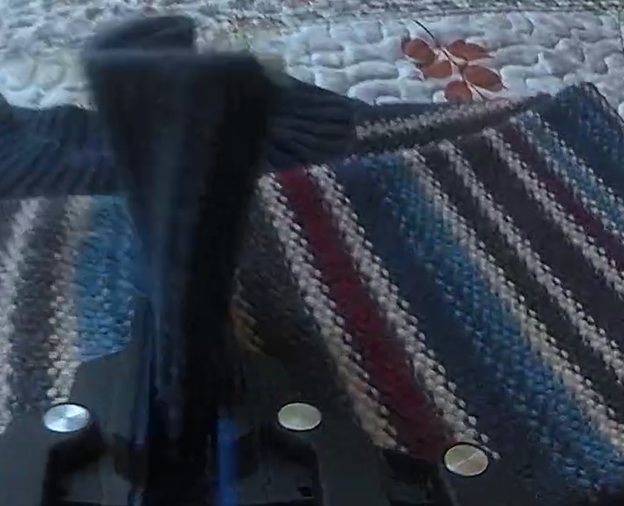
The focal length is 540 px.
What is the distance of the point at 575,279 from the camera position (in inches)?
7.34

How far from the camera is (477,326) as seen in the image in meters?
0.172

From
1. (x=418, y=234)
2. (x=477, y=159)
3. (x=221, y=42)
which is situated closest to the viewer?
(x=418, y=234)

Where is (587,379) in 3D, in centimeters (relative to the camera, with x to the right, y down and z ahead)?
(9.4, 4.4, 16.2)

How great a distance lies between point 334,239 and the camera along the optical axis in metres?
0.186

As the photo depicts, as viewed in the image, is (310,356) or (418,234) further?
(418,234)

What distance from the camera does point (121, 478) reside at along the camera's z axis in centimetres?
7.2

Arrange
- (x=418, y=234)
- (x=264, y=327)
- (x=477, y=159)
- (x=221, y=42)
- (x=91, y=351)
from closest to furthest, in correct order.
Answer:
1. (x=91, y=351)
2. (x=264, y=327)
3. (x=418, y=234)
4. (x=477, y=159)
5. (x=221, y=42)

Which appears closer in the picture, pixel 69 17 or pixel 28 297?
pixel 28 297

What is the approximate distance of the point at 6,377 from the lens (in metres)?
0.131

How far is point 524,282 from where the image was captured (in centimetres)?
18.5

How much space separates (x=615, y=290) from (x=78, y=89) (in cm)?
25.8

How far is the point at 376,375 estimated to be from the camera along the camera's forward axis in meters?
0.159

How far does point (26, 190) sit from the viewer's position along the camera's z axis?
0.607ft

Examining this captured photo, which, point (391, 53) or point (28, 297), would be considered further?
point (391, 53)

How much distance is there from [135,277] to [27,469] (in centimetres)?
9.7

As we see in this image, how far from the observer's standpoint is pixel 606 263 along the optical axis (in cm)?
19.0

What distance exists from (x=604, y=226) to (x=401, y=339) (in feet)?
0.342

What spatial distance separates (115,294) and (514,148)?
17.6 cm

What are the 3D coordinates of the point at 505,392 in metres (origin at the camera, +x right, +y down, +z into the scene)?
(0.062, 0.044, 0.159)

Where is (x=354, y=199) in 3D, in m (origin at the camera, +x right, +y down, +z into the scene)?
(0.016, -0.019, 0.198)

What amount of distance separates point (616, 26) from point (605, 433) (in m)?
0.336

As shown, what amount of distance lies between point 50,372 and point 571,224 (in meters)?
0.193
